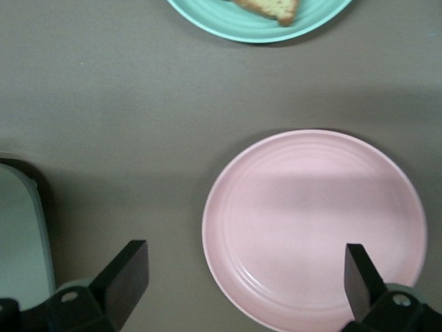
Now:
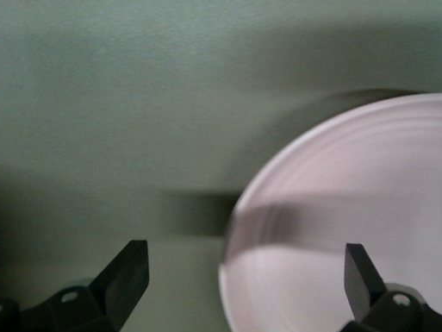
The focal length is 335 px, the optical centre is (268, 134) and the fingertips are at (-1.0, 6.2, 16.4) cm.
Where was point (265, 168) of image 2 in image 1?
[227, 168]
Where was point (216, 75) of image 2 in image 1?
[203, 120]
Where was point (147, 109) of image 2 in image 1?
[164, 138]
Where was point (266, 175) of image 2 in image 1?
[227, 172]
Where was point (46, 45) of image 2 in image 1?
[109, 103]
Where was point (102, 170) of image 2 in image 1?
[134, 173]
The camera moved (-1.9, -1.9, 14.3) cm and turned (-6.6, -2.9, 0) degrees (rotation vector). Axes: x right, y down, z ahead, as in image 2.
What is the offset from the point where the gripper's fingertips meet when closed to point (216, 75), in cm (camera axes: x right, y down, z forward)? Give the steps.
Match in image 1: (203, 120)
Lens distortion: small
Corrected for the turn = (203, 120) rotated by (6.6, 2.9, 0) degrees = (220, 81)
Shift in y = 81 - 75 = 6 px, too small to triangulate
Estimated depth ≈ 16.4 cm
Right of the camera = (x - centre x) · depth / focal length = (216 - 268) · 16.4 / 335 = -2.5 cm
Down from the camera = (y - centre y) · depth / focal length = (75 - 134) · 16.4 / 335 = -2.9 cm
From the fingertips = (right, down, depth) - fingertips = (-2.5, -2.9, 16.4) - (-1.0, 6.2, 16.4) = (-1.5, -9.1, 0.0) cm
Between the fingers? no
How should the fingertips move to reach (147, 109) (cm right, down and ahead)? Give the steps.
Match in image 1: (164, 138)
Lens distortion: small
Corrected for the turn = (164, 138) rotated by (6.6, 2.9, 0) degrees = (182, 99)
Shift in x = 182 - 147 = 35 px
Pixels from centre = 182 - 268 = -86 px
Depth = (focal length · move right - pixels from centre · move ahead) / shift = (335 · (-1.9) - (-86) · 14.3) / 35 = (-636.5 - (-1229.8)) / 35 = 593.3 / 35 = 17.0 cm
Right of the camera = (x - centre x) · depth / focal length = (147 - 268) · 17.0 / 335 = -6.1 cm
Down from the camera = (y - centre y) · depth / focal length = (109 - 134) · 17.0 / 335 = -1.3 cm
From the fingertips = (right, down, depth) - fingertips = (-6.1, -1.3, 17.0) - (-1.0, 6.2, 16.4) = (-5.1, -7.5, 0.6) cm
Between the fingers? no
